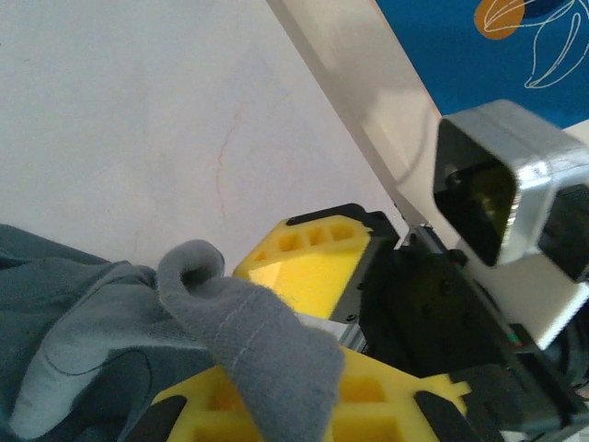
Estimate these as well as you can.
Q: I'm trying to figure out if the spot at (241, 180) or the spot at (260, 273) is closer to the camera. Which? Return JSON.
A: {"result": "spot at (260, 273)"}
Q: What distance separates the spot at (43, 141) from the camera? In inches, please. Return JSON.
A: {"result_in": 13.0}
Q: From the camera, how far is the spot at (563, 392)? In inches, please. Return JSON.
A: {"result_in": 4.5}
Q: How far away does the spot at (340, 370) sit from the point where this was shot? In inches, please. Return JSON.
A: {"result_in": 2.8}
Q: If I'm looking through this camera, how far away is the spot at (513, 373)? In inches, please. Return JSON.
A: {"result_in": 4.6}
